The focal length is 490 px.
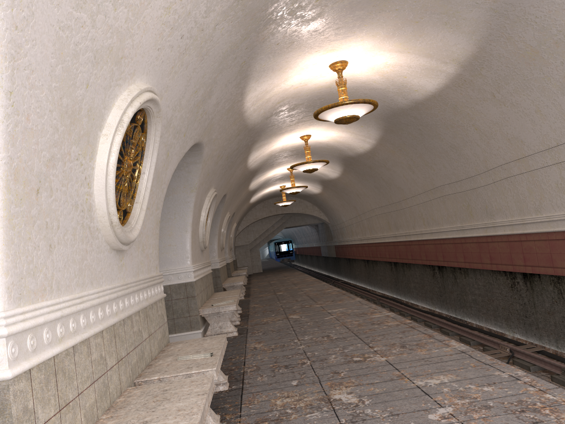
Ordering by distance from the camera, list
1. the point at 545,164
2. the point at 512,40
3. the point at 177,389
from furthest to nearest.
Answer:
1. the point at 545,164
2. the point at 512,40
3. the point at 177,389

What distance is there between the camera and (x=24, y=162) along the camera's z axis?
2.13 m

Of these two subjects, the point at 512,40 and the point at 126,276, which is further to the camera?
the point at 512,40

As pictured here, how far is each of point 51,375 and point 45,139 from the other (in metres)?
1.10

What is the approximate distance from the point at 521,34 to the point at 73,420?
603 cm

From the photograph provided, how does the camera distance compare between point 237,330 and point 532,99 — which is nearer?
point 532,99

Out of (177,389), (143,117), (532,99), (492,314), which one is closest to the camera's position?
(177,389)

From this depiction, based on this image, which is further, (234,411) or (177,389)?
(234,411)

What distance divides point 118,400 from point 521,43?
585 centimetres

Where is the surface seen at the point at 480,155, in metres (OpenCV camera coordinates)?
(3.57, -1.01, 8.84)

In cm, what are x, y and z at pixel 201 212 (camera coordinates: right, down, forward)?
(-149, 1, 903)

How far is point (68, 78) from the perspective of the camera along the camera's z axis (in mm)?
2416

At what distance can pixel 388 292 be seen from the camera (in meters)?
17.9

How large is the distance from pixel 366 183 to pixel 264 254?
49.0m

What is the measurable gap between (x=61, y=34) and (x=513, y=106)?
6.59 m

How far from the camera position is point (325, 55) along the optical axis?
7.13m

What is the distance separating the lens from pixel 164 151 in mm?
4849

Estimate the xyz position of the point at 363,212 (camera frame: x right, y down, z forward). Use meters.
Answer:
(3.12, 0.03, 18.89)

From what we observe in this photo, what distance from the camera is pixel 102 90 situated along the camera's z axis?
2874 millimetres

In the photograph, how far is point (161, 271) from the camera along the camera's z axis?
7.86m

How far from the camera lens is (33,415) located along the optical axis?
2048 mm

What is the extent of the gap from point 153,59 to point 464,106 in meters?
6.03

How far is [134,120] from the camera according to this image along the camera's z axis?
3960mm
